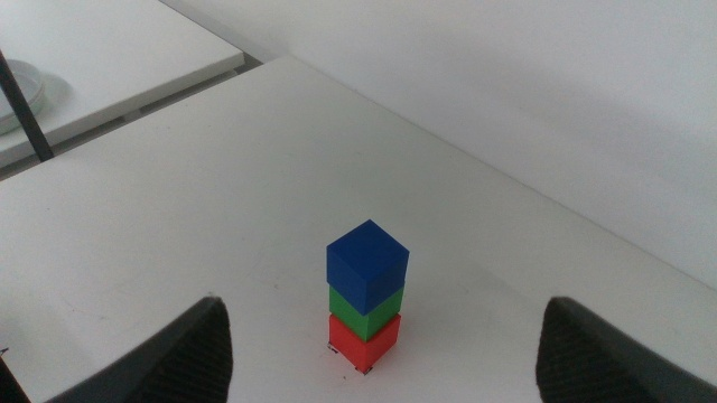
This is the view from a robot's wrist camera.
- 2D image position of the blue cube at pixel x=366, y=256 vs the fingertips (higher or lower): higher
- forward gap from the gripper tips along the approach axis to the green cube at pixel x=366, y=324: 28 centimetres
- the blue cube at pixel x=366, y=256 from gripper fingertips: 29 centimetres
